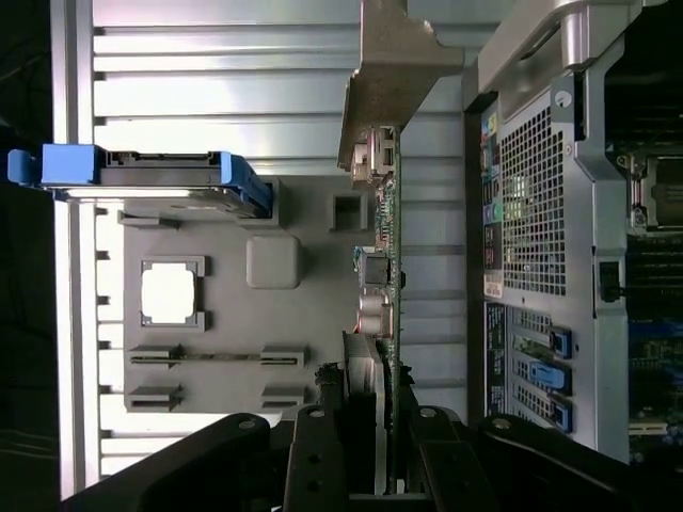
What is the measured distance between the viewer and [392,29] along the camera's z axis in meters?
0.098

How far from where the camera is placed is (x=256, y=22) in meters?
0.372

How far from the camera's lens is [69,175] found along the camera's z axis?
0.210 meters

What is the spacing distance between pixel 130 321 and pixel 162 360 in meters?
0.053

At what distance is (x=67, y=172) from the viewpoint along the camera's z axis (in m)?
0.210

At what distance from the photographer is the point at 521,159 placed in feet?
0.936

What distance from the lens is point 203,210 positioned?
0.981 feet

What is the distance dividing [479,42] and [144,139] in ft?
1.020

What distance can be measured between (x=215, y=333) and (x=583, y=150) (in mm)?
303

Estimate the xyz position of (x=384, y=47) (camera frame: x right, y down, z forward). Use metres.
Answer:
(0.010, -0.050, 0.098)

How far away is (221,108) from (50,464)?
4.361ft

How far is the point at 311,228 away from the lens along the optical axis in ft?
1.198

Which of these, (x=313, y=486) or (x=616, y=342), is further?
(x=616, y=342)

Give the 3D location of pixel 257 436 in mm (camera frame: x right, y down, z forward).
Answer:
(-19, 41, 98)

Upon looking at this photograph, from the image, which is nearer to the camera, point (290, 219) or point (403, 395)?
point (403, 395)

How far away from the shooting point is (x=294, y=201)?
365mm

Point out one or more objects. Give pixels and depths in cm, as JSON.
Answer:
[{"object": "slatted metal table", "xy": [236, 64], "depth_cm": 37.2}, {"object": "gpu", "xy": [386, 280], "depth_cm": 13.8}]

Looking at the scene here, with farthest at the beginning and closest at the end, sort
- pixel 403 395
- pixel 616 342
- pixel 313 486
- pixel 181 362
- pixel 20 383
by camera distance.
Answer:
pixel 20 383 > pixel 181 362 > pixel 616 342 > pixel 403 395 > pixel 313 486
